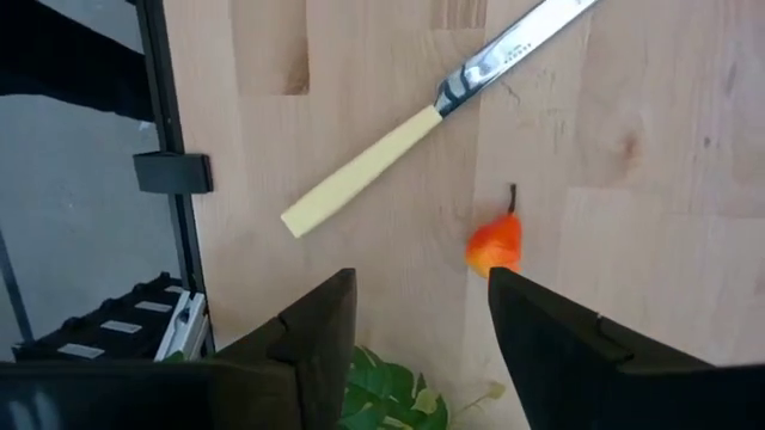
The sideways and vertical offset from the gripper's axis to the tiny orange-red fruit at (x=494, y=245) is 4.5cm right and 2.6cm down.
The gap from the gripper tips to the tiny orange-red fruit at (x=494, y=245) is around 9.6cm.
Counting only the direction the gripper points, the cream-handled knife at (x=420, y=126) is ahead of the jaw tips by 10.9cm.
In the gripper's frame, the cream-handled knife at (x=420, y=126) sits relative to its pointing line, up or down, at 3.0cm up.
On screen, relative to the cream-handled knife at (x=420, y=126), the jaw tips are lower.
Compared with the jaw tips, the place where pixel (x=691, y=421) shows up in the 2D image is lower.
